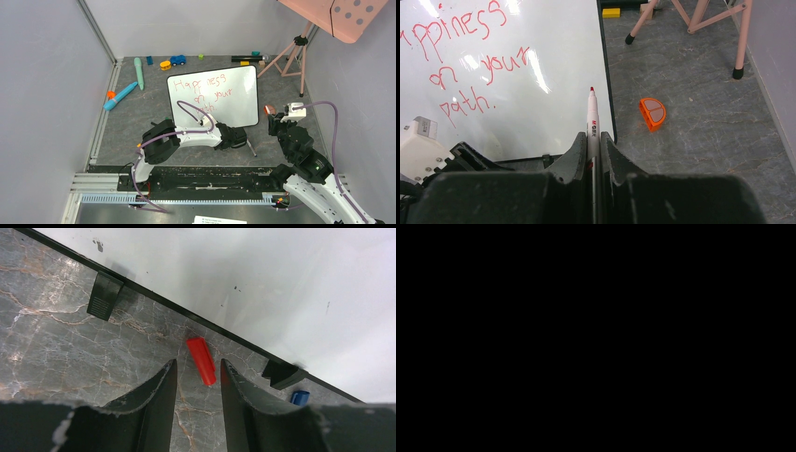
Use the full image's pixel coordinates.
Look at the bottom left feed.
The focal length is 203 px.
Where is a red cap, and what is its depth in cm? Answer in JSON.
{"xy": [201, 360], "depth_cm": 15.9}
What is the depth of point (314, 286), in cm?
10.6
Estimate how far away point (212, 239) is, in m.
0.09
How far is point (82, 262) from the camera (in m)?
0.11
